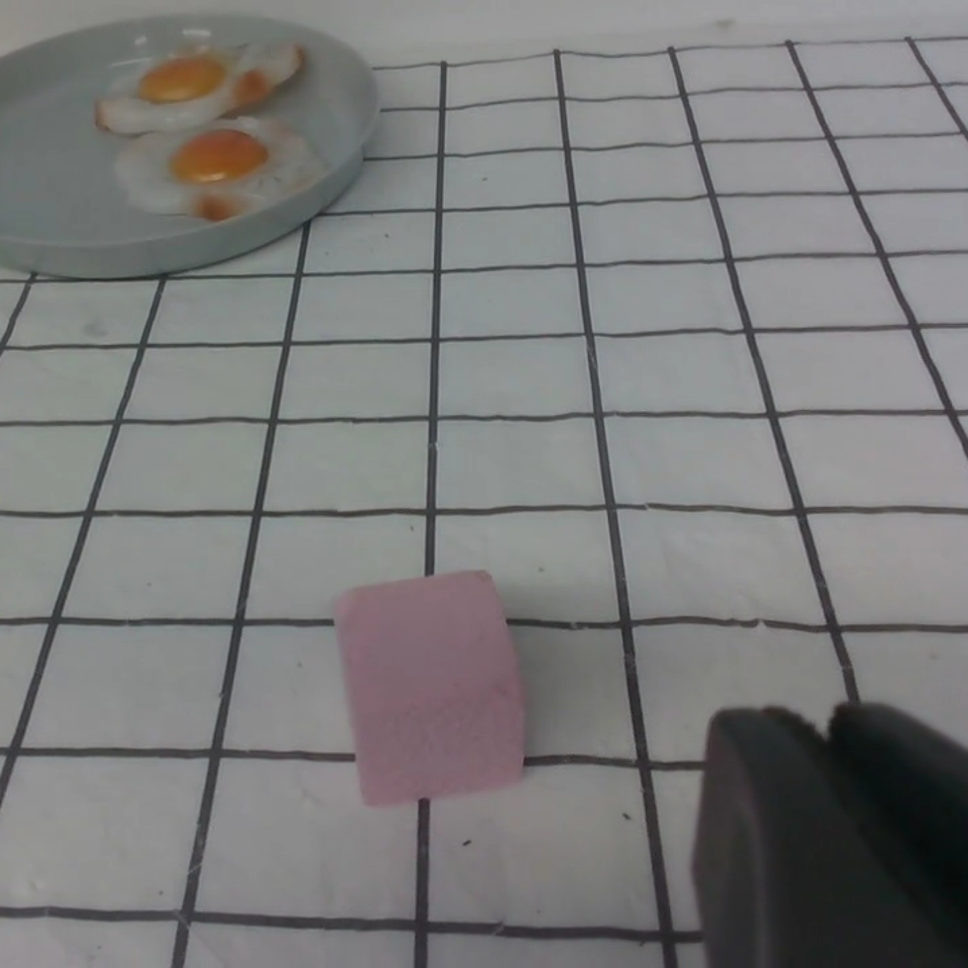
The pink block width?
0.035 metres.
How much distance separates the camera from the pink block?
0.247 metres.
